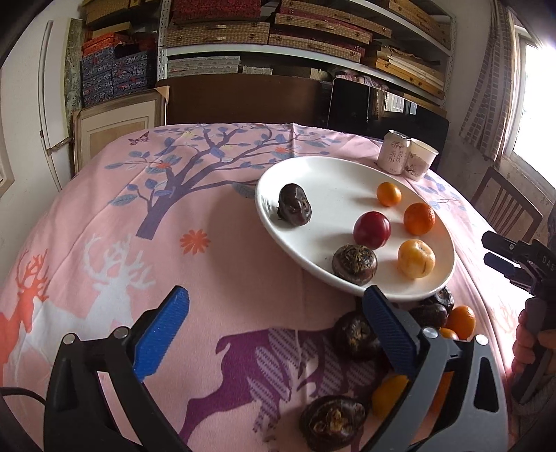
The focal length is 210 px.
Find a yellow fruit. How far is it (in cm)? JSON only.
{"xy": [416, 258], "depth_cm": 17.0}
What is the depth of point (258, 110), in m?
1.003
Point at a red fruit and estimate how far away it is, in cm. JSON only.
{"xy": [371, 229], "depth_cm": 19.7}
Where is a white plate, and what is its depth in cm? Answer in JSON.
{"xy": [340, 188], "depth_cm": 30.8}
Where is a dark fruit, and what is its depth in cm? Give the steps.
Pixel: (294, 208)
Endpoints: (294, 183), (294, 225)
Size in pixels = 225 − 183 = 42 px
Real size ≈ 4.3 cm
Depth = focal length × real size ÷ size in pixels = 210 × 4.3 ÷ 42 = 21.5 cm
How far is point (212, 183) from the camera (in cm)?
28.8
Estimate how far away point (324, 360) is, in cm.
13.3
